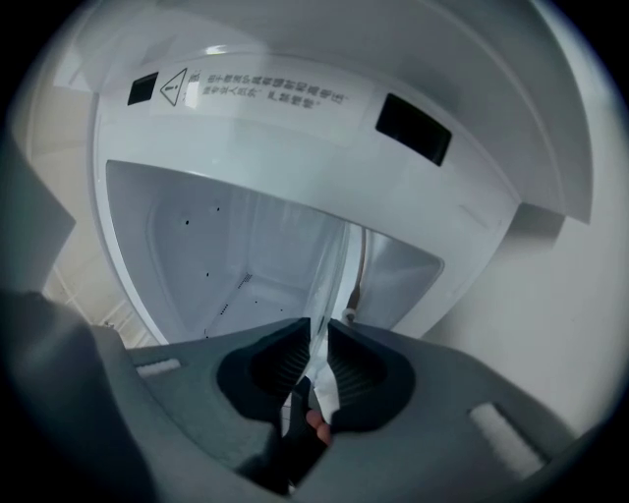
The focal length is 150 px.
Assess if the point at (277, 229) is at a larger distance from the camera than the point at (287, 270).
No.

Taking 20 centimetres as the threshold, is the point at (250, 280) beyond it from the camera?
Yes.

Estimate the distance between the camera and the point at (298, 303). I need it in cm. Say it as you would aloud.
Thirty-seven centimetres.

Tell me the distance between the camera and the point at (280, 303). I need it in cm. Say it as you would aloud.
Thirty-six centimetres.

